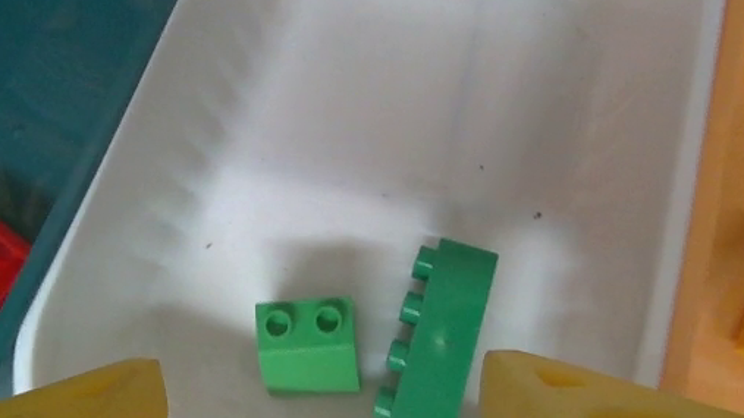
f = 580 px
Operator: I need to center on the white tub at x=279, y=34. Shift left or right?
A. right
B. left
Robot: B.
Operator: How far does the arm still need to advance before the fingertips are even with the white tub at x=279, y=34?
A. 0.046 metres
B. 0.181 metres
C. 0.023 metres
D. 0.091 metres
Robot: B.
